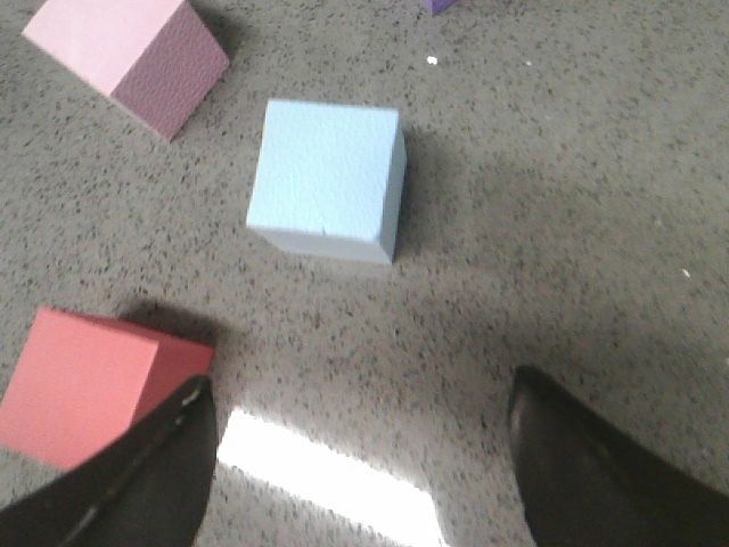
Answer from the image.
Of point (600,514) and point (563,166), the shallower in depth is point (600,514).
From where the picture was taken, point (354,509) is about 27.2 centimetres away.
The vector from point (589,18) to point (326,375) has a length of 23.4 centimetres.
The straight-line distance between point (359,58) and point (600,514) is 28.2 centimetres.
The depth at point (359,58) is 31.5 centimetres.
